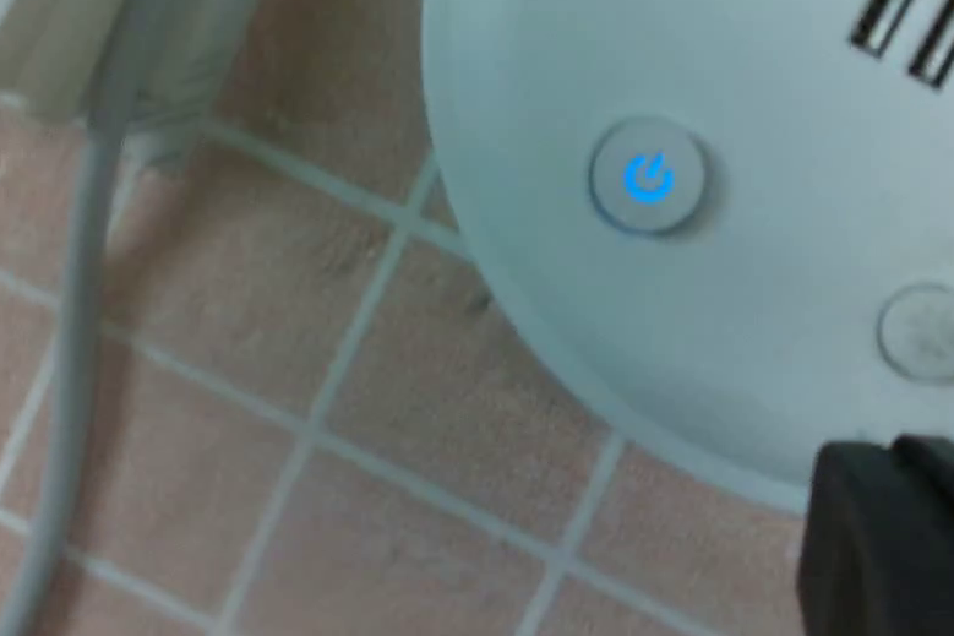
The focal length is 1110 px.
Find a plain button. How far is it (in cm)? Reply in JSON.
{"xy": [931, 333], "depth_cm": 15.5}
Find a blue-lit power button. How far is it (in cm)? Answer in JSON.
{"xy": [648, 178], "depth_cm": 15.8}
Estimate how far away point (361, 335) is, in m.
0.194
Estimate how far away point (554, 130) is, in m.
0.160
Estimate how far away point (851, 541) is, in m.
0.103
